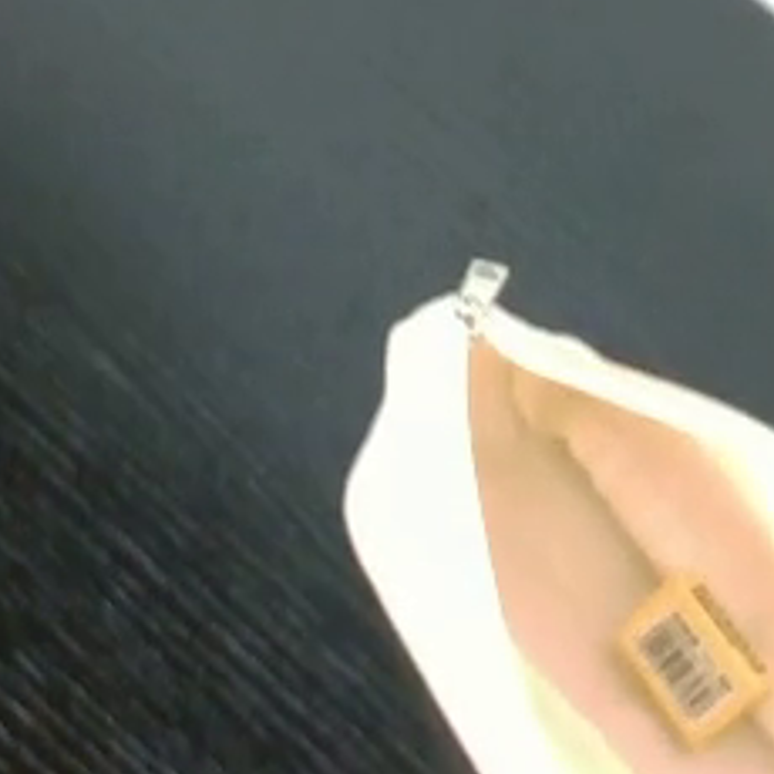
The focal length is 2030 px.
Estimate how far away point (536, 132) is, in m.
0.526
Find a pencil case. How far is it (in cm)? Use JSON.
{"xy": [412, 530], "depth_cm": 47.5}
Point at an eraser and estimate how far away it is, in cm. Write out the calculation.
Position in the image: (698, 661)
Endpoints: (650, 600), (734, 726)
Span in the image = √((734 − 650)² + (726 − 600)²) = 151 px
Physical span ≈ 3.3 cm
Distance = focal length × physical span ÷ span in the image = 2030 × 3.3 ÷ 151 = 44.4 cm
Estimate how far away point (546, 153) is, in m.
0.523
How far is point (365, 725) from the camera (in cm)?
45.9
